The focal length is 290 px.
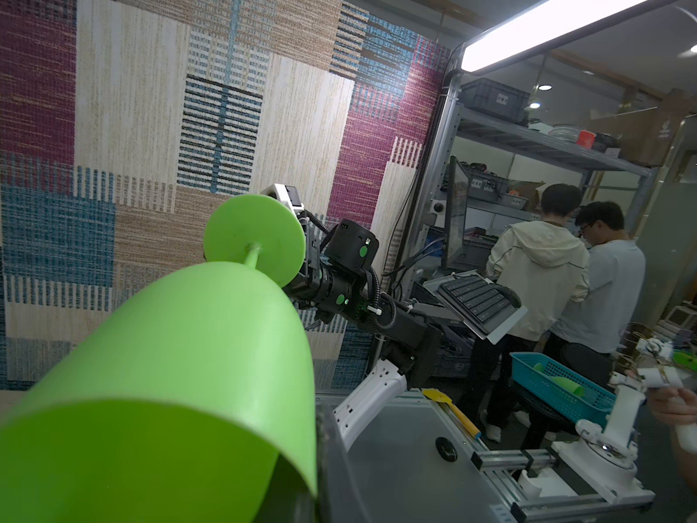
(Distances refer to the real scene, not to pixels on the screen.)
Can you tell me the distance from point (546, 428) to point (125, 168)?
182.4cm

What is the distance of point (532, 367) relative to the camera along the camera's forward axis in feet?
5.04

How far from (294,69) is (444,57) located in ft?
1.26

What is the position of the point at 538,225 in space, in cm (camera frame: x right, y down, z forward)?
(114.5, -21.2, 196.1)

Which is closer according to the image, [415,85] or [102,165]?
[102,165]

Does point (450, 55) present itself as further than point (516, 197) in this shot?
No

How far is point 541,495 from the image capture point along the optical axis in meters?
0.82

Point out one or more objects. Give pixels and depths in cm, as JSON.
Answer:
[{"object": "strip light", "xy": [544, 34], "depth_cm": 52.4}]

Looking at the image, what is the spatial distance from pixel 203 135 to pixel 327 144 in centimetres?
28.5

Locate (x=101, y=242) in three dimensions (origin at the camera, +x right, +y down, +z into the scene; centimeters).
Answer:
(-56.2, -4.0, 59.8)

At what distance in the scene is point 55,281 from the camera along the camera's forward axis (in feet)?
1.93

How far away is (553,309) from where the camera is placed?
2.02 metres

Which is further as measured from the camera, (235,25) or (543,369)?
(543,369)

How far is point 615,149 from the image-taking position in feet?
8.64

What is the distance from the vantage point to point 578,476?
895 millimetres

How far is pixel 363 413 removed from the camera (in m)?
0.56

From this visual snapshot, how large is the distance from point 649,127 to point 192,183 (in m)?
3.38

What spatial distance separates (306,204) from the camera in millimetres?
726
